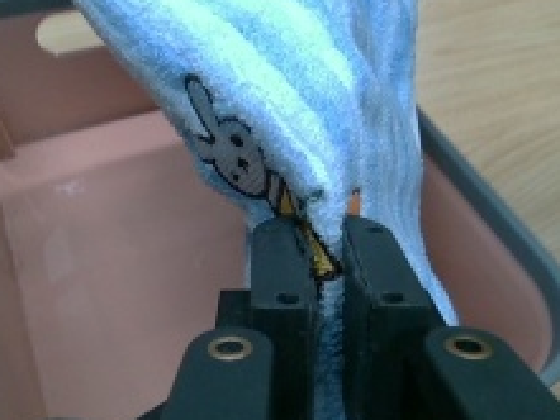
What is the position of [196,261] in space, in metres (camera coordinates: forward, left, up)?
(0.281, 0.043, -0.027)

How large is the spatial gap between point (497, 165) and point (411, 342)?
11.78 inches

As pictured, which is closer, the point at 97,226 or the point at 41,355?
the point at 41,355

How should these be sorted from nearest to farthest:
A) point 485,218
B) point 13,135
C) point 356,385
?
1. point 356,385
2. point 485,218
3. point 13,135

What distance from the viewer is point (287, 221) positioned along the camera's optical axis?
0.109 metres

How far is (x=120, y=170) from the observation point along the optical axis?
0.316 metres

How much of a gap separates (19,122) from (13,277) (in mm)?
97

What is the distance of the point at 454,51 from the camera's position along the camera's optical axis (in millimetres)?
427

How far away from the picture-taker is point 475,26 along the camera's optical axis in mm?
452

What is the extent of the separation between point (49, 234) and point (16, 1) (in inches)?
4.66

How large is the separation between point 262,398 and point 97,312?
0.217m

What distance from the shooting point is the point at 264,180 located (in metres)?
0.111

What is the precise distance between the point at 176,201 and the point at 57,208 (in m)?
0.064

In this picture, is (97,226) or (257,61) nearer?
(257,61)

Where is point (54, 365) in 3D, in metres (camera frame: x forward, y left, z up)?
(0.239, 0.101, -0.070)

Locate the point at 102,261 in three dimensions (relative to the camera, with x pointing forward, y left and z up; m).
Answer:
(0.276, 0.091, -0.027)

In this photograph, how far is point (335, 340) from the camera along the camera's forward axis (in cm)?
9.5

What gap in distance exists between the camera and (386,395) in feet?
0.266

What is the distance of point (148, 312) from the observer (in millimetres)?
261

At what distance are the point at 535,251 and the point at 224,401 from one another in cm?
16.5

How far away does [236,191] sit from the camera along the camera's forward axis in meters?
0.120

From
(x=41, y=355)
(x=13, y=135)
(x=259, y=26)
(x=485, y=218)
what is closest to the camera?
(x=259, y=26)

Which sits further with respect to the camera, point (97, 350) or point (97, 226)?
point (97, 226)
